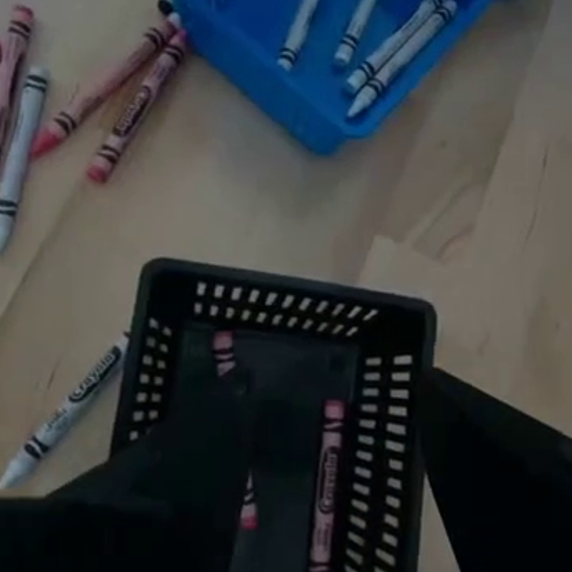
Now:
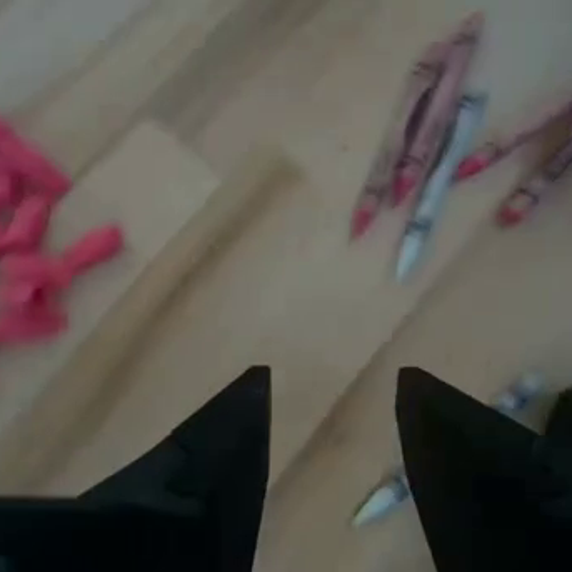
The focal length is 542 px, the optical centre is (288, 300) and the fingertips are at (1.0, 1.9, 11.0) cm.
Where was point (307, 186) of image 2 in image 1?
out of view
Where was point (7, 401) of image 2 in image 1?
out of view
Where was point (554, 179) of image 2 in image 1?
[125, 132]
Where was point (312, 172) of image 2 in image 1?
out of view
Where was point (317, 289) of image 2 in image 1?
out of view
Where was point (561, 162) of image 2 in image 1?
[130, 116]
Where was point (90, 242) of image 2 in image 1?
out of view
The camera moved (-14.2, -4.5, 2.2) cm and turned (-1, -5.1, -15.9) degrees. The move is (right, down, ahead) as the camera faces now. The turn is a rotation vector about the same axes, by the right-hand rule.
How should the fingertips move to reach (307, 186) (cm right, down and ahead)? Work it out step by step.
Match in image 1: out of view, so can't triangulate
Depth ≈ 22.4 cm
Right of the camera = (x − centre x) × depth ÷ focal length = (307 − 288) × 22.4 ÷ 542 = 0.8 cm
Down from the camera = (y − centre y) × depth ÷ focal length = (186 − 300) × 22.4 ÷ 542 = -4.7 cm
Offset = (right, down, depth) − fingertips = (0.8, -4.7, 22.4) − (1.0, 1.9, 11.0) = (-0.2, -6.6, 11.4) cm
Between the fingers? no
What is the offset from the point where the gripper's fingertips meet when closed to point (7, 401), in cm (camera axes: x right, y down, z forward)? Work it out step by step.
Match in image 1: out of view, so can't triangulate
Depth ≈ 20.4 cm
Right of the camera = (x − centre x) × depth ÷ focal length = (7 − 288) × 20.4 ÷ 542 = -10.6 cm
Down from the camera = (y − centre y) × depth ÷ focal length = (401 − 300) × 20.4 ÷ 542 = 3.8 cm
Offset = (right, down, depth) − fingertips = (-10.6, 3.8, 20.4) − (1.0, 1.9, 11.0) = (-11.6, 1.9, 9.4) cm
Between the fingers? no
